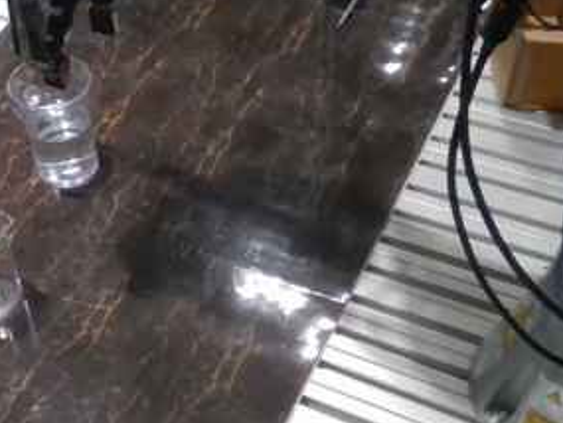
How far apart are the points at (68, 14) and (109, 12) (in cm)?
8.6
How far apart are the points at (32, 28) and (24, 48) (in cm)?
2.7
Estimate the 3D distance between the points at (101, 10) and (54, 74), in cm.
9.3
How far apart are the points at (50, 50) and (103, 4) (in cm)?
9.9
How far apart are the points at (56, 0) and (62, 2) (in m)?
0.005
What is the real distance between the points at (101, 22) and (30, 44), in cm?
11.6
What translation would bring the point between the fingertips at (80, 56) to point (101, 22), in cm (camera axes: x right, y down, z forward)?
1.8, -3.6, 1.9
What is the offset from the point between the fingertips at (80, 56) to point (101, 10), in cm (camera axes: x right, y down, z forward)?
1.9, -4.4, 0.9
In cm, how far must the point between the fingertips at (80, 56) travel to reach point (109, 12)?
5.0
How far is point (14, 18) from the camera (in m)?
0.736
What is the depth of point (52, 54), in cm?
76.9
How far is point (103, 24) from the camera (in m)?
0.855
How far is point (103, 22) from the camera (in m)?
0.853
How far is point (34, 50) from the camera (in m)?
0.748
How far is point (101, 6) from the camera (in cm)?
84.1
